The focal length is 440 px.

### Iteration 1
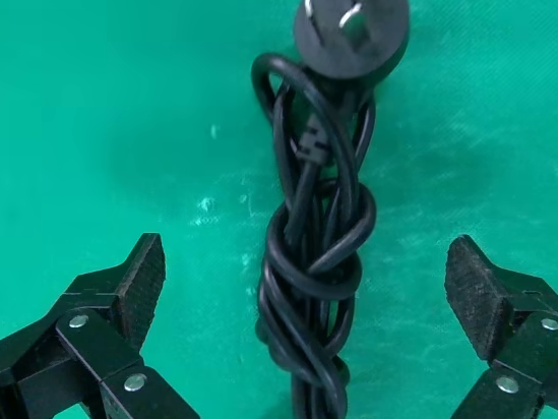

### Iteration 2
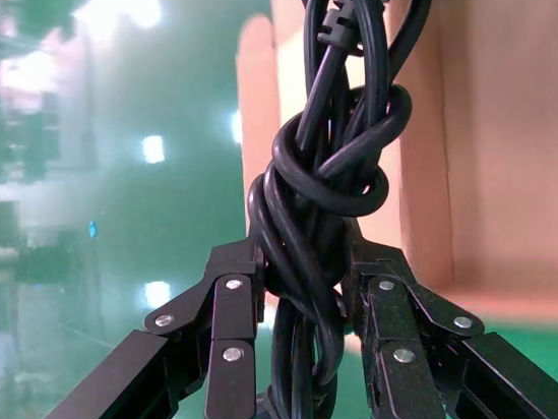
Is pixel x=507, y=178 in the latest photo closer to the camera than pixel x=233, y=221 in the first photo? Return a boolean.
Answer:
false
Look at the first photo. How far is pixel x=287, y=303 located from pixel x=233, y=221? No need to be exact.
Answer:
48 mm
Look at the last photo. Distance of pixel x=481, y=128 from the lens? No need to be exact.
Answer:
308 mm
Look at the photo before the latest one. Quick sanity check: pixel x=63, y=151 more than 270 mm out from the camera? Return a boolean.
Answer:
false
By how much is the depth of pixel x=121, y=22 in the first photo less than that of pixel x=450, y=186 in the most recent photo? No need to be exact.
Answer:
155 mm
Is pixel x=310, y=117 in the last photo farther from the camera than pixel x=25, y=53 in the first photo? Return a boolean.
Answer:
false
